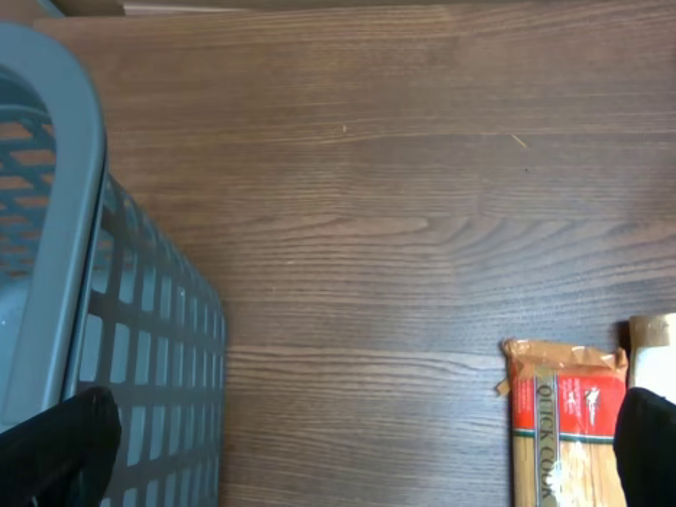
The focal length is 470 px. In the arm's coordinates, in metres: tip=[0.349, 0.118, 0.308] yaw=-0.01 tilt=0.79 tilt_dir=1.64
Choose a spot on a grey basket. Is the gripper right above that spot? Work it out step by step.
Grey basket: pixel (57, 303)
Where the gripper would land: (389, 412)
Gap right in the image ≈ -0.099 m
Gap up in the image ≈ 0.032 m
Image right, in the arm's axes = (cos(yaw), sin(yaw)) = (cos(-0.01), sin(-0.01)) = (1.000, -0.010)
Image up, in the arm's axes = (-sin(yaw), cos(yaw)) = (0.010, 1.000)
Move = gap right · image right + gap up · image up = -0.099 · (1.000, -0.010) + 0.032 · (0.010, 1.000) = (-0.099, 0.033) m
Target = tip + move = (0.349, 0.118) + (-0.099, 0.033) = (0.250, 0.151) m
Length of the move = √((-0.099)² + 0.033²) = 0.104 m
Lined up (within 0.02 m)? 0.104 ≥ 0.02, so no
